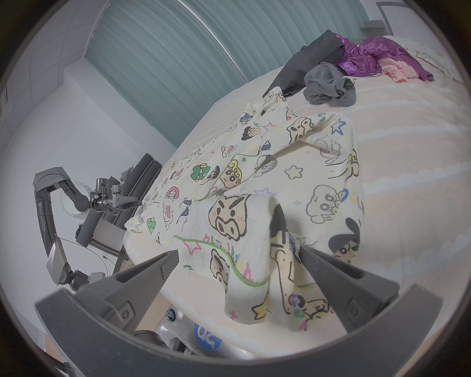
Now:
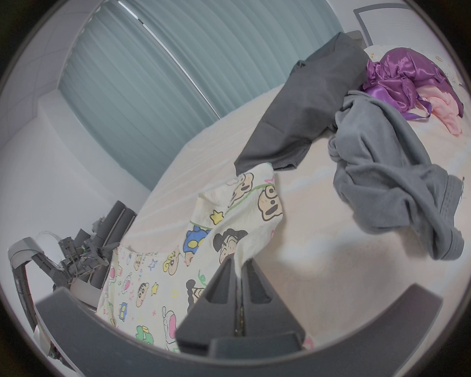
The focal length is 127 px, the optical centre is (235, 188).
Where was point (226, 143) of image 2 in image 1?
[256, 94]
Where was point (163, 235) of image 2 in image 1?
[214, 136]
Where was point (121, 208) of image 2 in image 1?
[149, 161]
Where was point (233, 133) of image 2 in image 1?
[261, 88]
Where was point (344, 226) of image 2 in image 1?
[305, 105]
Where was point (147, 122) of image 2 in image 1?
[178, 82]
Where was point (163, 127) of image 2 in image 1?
[193, 87]
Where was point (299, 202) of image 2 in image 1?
[290, 103]
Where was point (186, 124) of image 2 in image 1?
[216, 86]
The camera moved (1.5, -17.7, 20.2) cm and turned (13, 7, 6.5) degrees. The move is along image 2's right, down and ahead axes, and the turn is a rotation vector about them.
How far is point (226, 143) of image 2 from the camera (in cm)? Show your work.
In image 1: (256, 94)
Lens distortion: too large to triangulate
Depth ≈ 39.2 cm
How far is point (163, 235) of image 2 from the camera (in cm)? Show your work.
In image 1: (214, 136)
Lens distortion: too large to triangulate
Depth ≈ 24.5 cm
